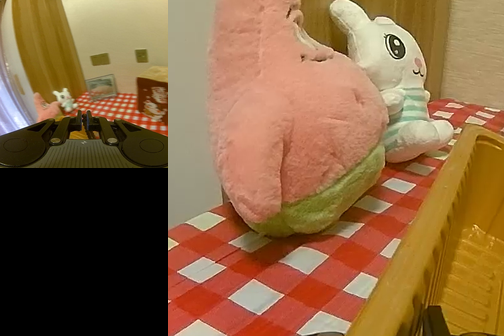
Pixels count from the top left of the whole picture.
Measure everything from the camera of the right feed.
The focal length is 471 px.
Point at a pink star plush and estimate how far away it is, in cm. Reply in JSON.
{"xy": [285, 115], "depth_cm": 29.9}
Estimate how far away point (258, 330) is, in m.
0.265
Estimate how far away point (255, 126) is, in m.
0.284
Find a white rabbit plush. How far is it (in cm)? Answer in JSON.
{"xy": [398, 84], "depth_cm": 48.2}
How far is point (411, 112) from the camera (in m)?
0.490
